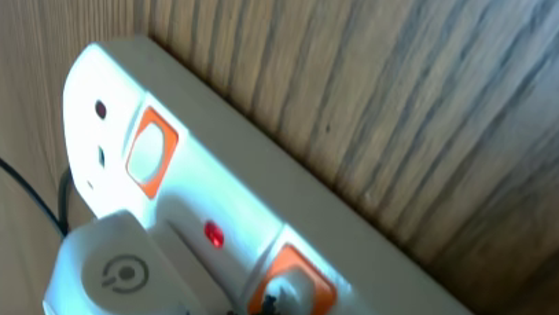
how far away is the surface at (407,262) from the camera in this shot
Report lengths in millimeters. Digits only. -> 93
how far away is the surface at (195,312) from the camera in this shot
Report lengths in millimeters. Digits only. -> 90
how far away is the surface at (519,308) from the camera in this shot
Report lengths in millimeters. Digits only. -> 81
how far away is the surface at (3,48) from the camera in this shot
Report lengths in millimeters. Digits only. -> 271
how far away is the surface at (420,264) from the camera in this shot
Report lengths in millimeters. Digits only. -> 94
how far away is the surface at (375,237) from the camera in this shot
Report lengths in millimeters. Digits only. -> 96
